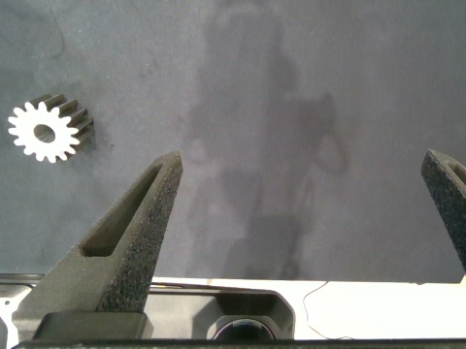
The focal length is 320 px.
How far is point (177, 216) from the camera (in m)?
0.327
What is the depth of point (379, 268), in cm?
38.9
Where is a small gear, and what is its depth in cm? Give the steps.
Location: (51, 129)
Edge pixels: (23, 152), (75, 100)
Apparent span = √((75 − 23)² + (152 − 100)²) = 74 px
Real span ≈ 5.7 cm
Distance from the camera = focal length × real span / apparent span = 320 × 5.7 / 74 = 24.6 cm
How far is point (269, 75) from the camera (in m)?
0.274
